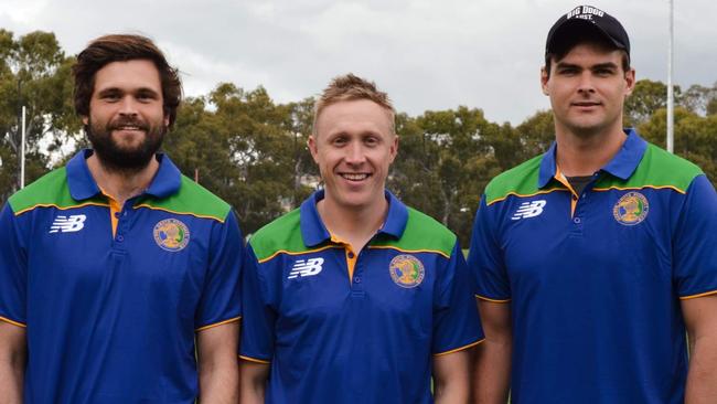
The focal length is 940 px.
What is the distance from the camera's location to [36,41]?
133 feet

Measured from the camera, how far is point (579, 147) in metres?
3.68

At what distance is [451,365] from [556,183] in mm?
834

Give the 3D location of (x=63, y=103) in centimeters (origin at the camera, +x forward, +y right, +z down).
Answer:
(3997, -1249, -418)

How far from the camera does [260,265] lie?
3.72 meters

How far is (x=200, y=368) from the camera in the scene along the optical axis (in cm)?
371

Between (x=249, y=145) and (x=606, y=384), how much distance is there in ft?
143

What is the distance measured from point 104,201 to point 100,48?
1.95 feet

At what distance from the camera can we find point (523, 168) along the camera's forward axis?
3.92 meters

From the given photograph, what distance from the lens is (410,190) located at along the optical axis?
45500 mm

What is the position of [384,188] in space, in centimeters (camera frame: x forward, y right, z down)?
(386, 11, -6)

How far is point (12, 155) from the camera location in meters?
40.2

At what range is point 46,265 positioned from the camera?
350cm

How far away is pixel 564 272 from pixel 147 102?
1705 millimetres

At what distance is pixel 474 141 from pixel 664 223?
4388 cm

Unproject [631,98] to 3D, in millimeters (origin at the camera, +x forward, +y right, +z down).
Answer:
(49562, 14327, -5412)

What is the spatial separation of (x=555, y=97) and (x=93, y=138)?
70.1 inches

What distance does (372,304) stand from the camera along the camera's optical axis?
357 centimetres
